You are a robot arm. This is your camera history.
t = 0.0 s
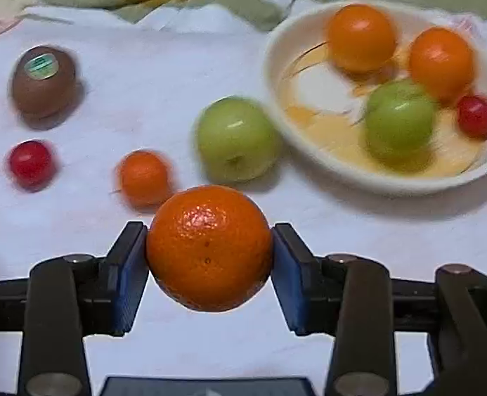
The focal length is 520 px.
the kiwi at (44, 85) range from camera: 353 mm.
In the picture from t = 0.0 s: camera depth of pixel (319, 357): 278 mm.
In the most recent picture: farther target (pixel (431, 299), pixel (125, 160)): Pixel (125, 160).
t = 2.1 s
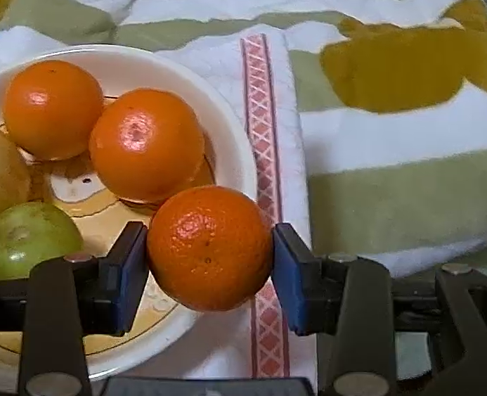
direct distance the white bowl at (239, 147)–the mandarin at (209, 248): 133 mm.
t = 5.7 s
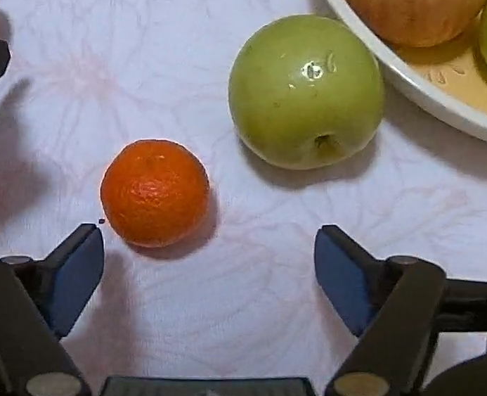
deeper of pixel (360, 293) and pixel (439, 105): Pixel (439, 105).
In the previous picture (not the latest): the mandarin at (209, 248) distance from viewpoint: 130 mm.
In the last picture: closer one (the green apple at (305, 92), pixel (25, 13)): The green apple at (305, 92).
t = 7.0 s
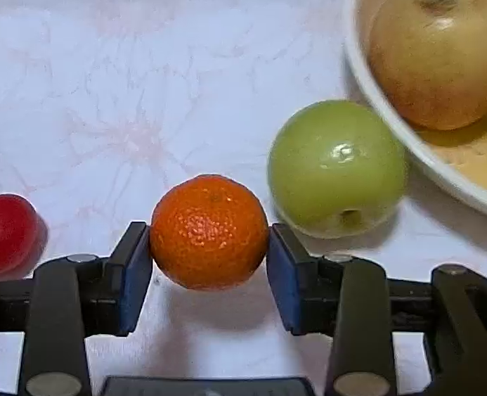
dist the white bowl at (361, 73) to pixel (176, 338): 133 mm.
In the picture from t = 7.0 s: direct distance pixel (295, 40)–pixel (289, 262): 185 mm.
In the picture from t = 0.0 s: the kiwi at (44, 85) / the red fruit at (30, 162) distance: 64 mm.
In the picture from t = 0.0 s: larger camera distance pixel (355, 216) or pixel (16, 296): Pixel (355, 216).
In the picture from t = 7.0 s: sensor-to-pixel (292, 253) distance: 119 mm.
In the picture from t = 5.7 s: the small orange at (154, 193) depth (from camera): 161 mm.
